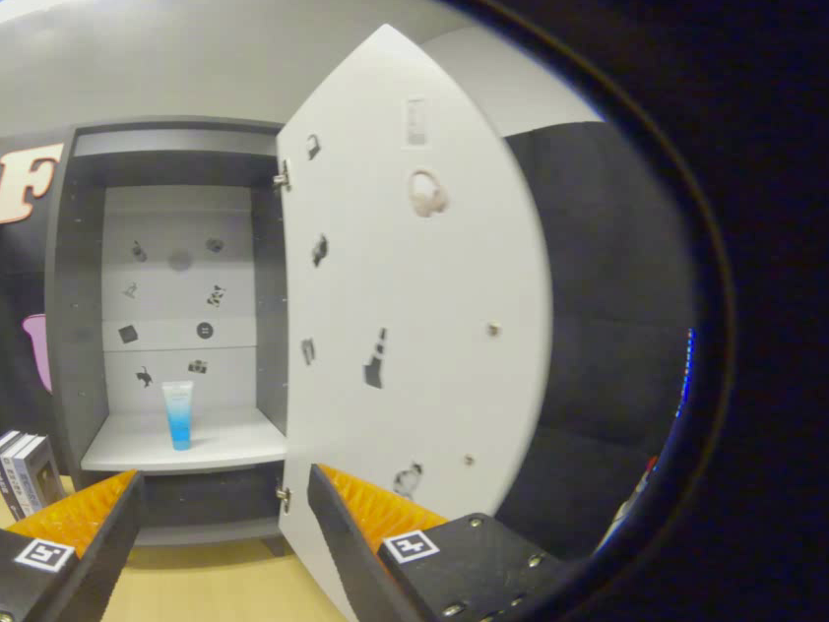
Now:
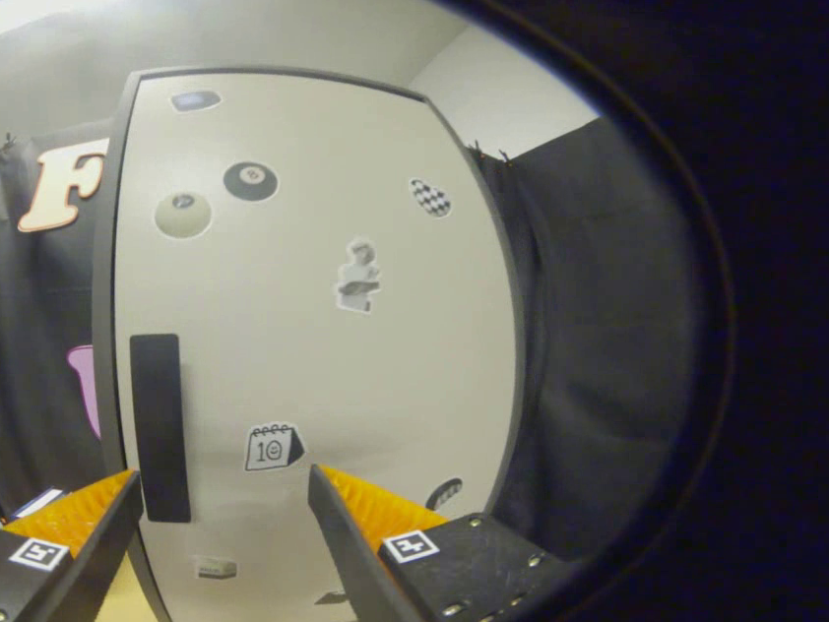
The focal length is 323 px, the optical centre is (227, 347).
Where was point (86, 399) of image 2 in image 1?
[37, 357]
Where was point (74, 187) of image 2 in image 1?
[29, 187]
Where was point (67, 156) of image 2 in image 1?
[24, 160]
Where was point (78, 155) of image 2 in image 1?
[33, 159]
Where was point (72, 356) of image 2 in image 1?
[26, 323]
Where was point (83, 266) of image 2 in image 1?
[36, 252]
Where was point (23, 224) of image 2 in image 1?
out of view
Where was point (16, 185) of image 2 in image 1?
out of view
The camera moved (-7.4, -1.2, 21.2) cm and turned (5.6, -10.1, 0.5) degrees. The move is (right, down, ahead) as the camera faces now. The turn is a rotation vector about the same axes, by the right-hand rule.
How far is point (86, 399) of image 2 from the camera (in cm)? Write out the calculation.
In image 1: (37, 357)
Lens distortion: too large to triangulate
Estimated depth ≈ 65.7 cm
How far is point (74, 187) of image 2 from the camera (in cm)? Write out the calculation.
In image 1: (29, 187)
Lens distortion: too large to triangulate
Estimated depth ≈ 65.9 cm
